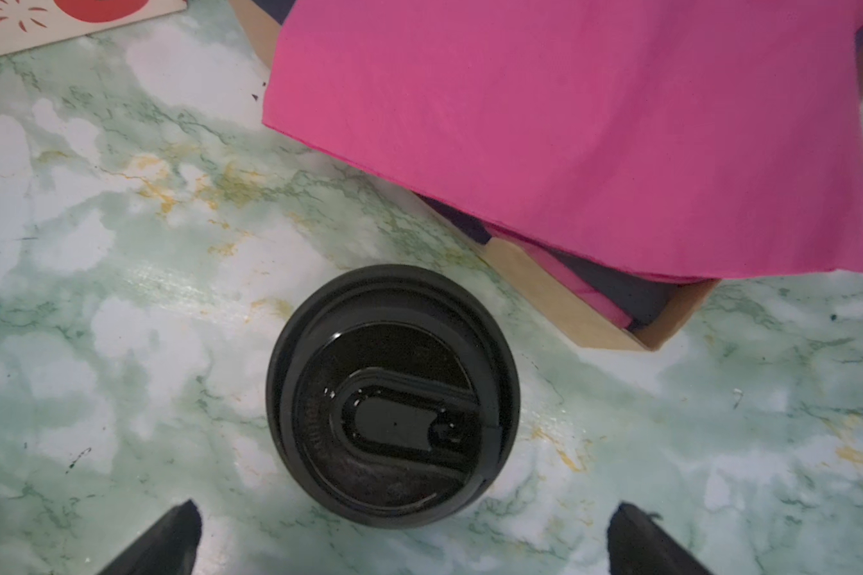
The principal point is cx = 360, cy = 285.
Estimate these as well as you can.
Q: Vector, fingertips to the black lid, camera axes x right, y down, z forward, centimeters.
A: [-0.1, -2.0, 4.3]
